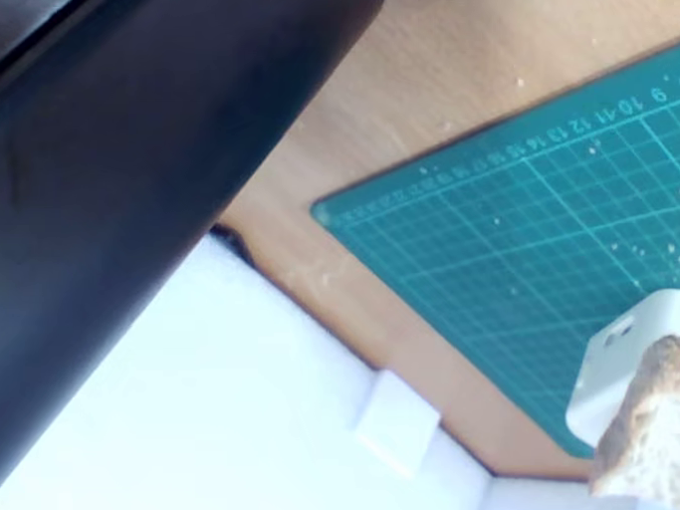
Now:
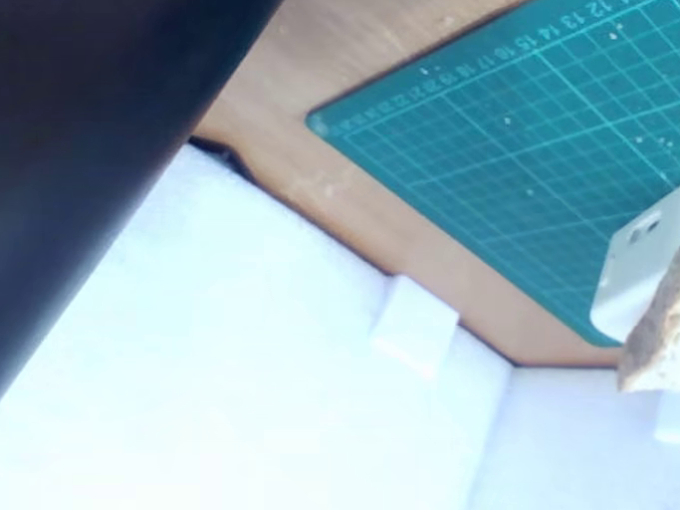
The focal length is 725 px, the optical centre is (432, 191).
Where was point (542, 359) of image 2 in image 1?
[519, 468]
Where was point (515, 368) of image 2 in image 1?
[492, 477]
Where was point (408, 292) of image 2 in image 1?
[392, 387]
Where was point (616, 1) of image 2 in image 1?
[595, 120]
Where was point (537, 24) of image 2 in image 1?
[526, 135]
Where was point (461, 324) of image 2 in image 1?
[442, 425]
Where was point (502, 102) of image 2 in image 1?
[492, 203]
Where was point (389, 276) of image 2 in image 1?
[375, 370]
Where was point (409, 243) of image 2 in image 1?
[397, 337]
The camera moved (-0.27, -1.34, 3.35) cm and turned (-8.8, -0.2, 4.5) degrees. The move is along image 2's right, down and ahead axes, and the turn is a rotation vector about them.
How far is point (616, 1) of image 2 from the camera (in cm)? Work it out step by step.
Same point in image 1: (595, 120)
Lens distortion: small
With the camera's turn undone = (595, 120) rotated by (8.8, 0.2, -4.5) degrees = (592, -8)
Shift in x = 592 - 616 = -24 px
Pixels from centre = 592 - 432 = 160 px
Depth = (focal length * move right - pixels from centre * move ahead) / shift = (725 * (-0.27) - 160 * 3.35) / (-24) = (-195.75 - 536) / (-24) = -731.75 / (-24) = 30.5 cm
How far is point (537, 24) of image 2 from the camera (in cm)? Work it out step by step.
Same point in image 1: (526, 135)
Lens distortion: small
With the camera's turn undone = (526, 135) rotated by (8.8, 0.2, -4.5) degrees = (522, 13)
Shift in x = 522 - 537 = -15 px
Pixels from centre = 522 - 432 = 90 px
Depth = (focal length * move right - pixels from centre * move ahead) / shift = (725 * (-0.27) - 90 * 3.35) / (-15) = (-195.75 - 301.5) / (-15) = -497.25 / (-15) = 33.1 cm
